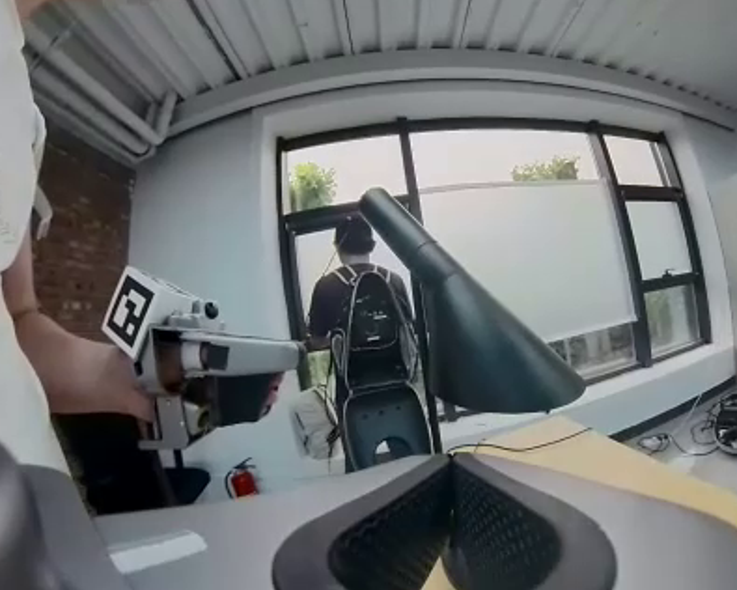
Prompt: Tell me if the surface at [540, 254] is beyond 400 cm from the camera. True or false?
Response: false

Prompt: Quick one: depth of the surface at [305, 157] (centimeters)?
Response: 214

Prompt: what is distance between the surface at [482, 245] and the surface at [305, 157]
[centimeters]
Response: 149

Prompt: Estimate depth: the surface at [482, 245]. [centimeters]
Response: 185

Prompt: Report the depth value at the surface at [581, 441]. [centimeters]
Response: 46

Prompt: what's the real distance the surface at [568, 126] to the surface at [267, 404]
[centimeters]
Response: 283

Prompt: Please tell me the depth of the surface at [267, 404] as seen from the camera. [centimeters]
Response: 30

